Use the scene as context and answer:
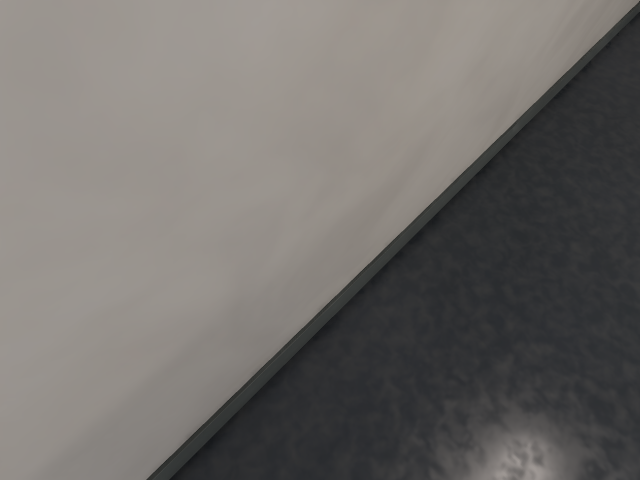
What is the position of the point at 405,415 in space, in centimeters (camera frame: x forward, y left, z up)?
(107.5, -23.1, -47.5)

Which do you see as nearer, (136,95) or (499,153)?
(136,95)

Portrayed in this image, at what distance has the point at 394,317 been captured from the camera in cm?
121.5

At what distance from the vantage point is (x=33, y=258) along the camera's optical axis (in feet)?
1.01

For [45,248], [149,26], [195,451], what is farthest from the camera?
[195,451]

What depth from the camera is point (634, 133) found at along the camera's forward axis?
5.384ft

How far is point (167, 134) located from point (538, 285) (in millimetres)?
1284

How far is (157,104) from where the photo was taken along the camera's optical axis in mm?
303

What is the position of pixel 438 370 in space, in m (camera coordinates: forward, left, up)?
(1.137, -0.339, -0.373)

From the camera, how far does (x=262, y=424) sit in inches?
41.57

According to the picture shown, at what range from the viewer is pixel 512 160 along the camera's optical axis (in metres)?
1.55

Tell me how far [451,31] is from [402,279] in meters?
0.81

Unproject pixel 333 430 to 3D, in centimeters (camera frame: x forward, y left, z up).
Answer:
(105.2, -3.6, -50.4)

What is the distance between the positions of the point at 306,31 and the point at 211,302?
38.1cm

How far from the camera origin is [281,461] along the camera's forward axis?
1.01 metres

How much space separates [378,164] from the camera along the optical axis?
2.380 ft

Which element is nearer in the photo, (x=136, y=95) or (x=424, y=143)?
(x=136, y=95)

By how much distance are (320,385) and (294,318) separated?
0.27 m

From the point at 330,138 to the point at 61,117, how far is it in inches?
13.23

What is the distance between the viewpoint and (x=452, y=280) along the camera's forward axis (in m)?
1.28

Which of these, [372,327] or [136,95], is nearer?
[136,95]

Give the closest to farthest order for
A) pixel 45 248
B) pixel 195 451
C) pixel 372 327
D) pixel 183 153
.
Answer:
1. pixel 45 248
2. pixel 183 153
3. pixel 195 451
4. pixel 372 327

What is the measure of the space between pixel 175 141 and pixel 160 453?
77.0 centimetres
